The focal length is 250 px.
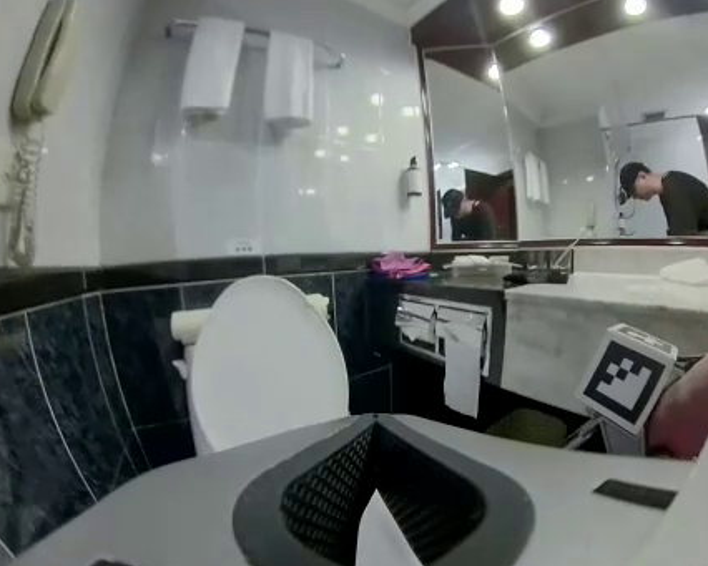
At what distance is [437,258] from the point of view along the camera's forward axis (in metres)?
1.067

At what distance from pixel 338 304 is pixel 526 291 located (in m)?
0.592

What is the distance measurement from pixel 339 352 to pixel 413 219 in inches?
25.94

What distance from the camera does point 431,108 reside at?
3.353ft

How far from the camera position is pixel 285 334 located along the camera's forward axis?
0.573 m

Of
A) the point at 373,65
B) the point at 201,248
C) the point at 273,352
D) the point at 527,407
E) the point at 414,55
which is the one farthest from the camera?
the point at 414,55

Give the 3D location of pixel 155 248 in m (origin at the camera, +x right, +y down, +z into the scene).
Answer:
(-0.538, -0.095, 0.590)

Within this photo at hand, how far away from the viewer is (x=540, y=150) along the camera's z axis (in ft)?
2.890

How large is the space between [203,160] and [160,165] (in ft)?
0.402

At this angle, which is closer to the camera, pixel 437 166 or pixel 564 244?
pixel 564 244

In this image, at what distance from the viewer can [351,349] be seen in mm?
904

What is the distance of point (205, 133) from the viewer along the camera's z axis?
24.53 inches

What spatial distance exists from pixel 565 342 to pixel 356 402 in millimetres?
773

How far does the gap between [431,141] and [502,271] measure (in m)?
0.674

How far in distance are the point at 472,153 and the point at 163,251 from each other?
4.044 ft

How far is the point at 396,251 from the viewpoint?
38.57 inches

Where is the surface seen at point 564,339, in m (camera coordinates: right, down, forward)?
(0.376, 0.102, 0.357)

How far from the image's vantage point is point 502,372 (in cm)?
47.3

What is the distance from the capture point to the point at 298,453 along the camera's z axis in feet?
0.245

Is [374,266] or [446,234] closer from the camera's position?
[374,266]

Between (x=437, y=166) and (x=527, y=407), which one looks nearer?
(x=527, y=407)

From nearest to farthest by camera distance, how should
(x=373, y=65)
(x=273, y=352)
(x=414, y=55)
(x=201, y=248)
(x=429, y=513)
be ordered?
(x=429, y=513) < (x=273, y=352) < (x=201, y=248) < (x=373, y=65) < (x=414, y=55)

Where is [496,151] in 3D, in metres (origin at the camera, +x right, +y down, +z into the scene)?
(0.635, -0.605, 0.962)
